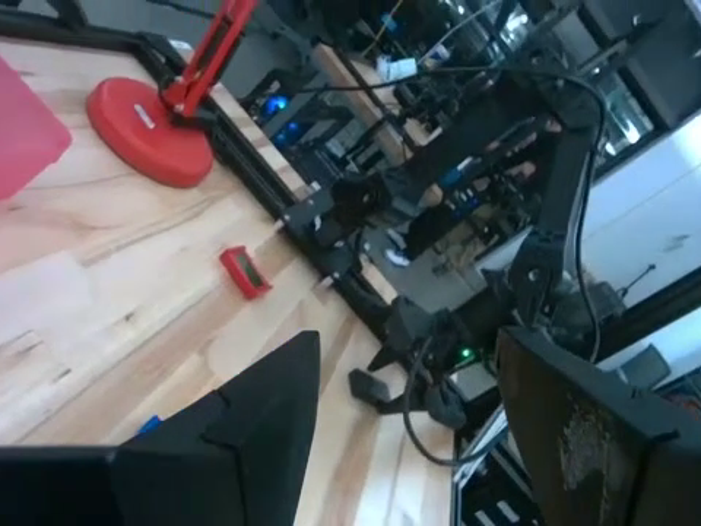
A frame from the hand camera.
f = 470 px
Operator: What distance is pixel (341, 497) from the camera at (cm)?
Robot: It's roughly 46.6 centimeters from the lens.
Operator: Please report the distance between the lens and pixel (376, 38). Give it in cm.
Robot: I'd estimate 453.4 centimeters.
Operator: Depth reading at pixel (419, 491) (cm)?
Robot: That's 57.4 centimeters.
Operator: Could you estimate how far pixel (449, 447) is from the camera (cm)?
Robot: Roughly 70.0 centimeters.
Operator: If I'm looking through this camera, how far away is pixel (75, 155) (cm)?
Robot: Its depth is about 46.9 centimeters.
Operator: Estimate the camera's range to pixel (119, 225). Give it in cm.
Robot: Its depth is about 45.9 centimeters.
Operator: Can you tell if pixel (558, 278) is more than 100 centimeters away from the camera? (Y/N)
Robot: N
